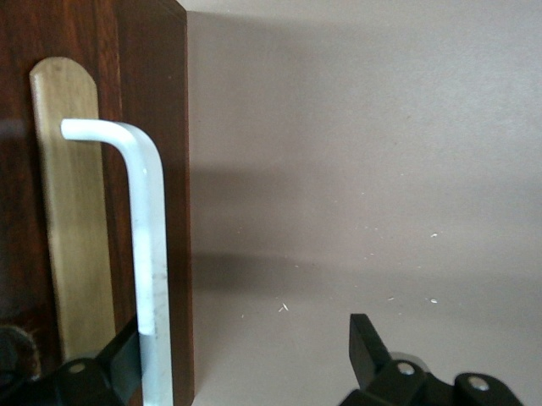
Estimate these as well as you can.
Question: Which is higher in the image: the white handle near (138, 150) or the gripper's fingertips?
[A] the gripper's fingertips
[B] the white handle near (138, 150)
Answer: [B]

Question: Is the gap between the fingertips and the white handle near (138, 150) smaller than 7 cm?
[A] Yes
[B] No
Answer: [B]

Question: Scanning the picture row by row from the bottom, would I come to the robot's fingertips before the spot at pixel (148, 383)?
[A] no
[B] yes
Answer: [A]

